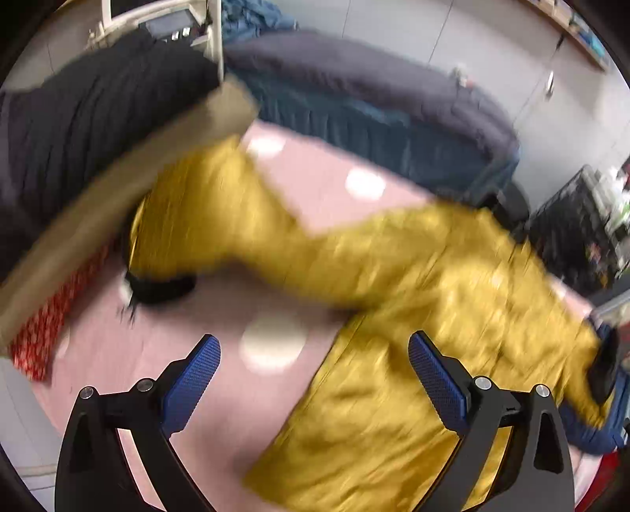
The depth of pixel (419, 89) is 25.1 in.
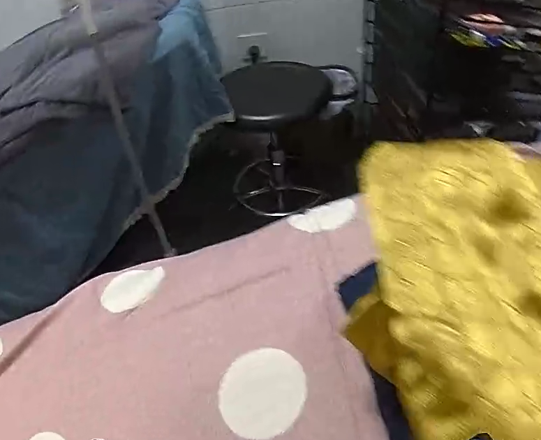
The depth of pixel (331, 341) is 12.0 in.
